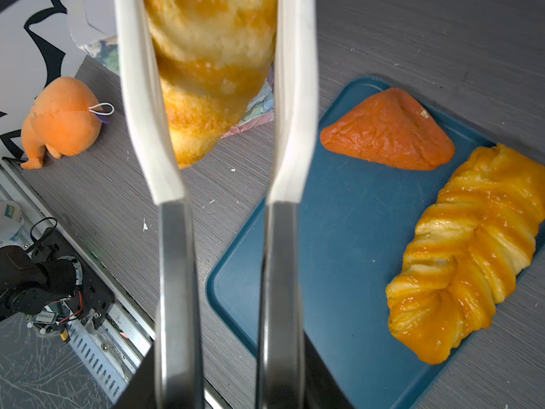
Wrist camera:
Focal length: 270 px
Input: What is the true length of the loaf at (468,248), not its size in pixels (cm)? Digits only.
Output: 22.1
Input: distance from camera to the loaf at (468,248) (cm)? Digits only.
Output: 28.9
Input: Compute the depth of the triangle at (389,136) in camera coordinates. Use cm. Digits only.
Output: 31.3
